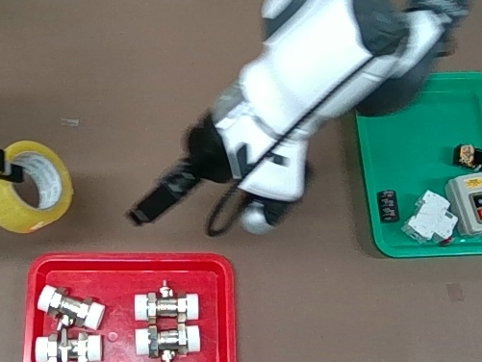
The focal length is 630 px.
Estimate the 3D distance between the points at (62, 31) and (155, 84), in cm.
21.3
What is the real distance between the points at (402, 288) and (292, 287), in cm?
18.3
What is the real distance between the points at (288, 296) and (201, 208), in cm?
20.6
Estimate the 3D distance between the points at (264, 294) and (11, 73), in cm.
61.0
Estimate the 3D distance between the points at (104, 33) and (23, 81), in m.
0.181
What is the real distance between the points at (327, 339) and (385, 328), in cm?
9.7
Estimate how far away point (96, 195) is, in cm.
110.1
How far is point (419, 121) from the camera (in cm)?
114.2
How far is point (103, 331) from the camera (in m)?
1.021
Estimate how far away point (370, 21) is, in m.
0.507
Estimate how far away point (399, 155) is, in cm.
112.1
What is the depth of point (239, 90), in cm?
59.5
